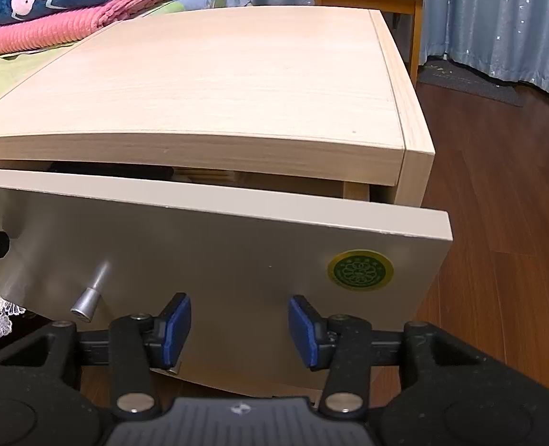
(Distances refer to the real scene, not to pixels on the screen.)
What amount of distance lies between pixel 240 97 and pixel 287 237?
0.118 meters

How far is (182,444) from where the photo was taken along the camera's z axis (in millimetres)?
46

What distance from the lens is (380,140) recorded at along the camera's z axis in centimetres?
16.4

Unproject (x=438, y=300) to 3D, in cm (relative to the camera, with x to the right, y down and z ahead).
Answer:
(31.9, 15.0, 62.7)

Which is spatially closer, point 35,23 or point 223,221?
point 223,221

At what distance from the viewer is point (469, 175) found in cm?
88.7

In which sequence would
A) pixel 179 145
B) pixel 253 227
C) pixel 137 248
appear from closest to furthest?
1. pixel 253 227
2. pixel 137 248
3. pixel 179 145

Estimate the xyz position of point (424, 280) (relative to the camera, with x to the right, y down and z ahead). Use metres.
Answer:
(0.055, 0.021, 0.122)

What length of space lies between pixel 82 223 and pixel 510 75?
1.811m

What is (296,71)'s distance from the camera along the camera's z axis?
0.744ft

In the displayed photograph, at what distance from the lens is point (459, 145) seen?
98.9cm

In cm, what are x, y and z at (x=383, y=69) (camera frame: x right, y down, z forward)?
(8.0, -10.8, 23.0)

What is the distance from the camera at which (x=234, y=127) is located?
0.581ft

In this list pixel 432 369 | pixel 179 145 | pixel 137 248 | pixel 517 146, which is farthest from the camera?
pixel 517 146

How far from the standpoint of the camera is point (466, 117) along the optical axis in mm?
1110

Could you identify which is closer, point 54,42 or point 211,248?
point 211,248

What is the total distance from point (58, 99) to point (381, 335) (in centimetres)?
27.9

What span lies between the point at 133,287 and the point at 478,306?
66.6 cm

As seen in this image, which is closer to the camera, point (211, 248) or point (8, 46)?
point (211, 248)

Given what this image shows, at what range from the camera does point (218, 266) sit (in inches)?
5.28

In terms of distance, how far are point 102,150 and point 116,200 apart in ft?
0.309

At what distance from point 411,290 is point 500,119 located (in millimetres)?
1336

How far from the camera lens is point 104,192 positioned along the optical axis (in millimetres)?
124
